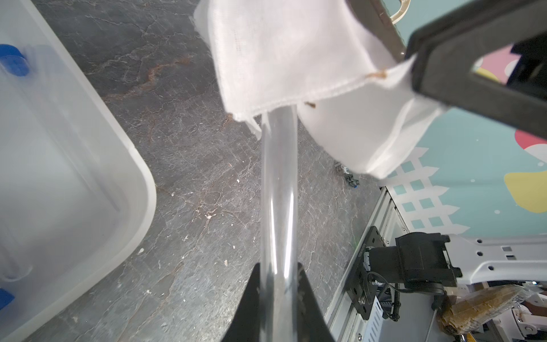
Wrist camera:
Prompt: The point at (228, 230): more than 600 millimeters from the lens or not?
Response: no

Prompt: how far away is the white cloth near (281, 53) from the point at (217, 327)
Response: approx. 241 millimeters

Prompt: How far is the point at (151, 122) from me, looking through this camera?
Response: approx. 226 millimeters

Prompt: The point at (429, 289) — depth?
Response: approx. 313 millimeters

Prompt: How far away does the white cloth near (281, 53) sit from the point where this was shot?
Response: approx. 72 millimeters

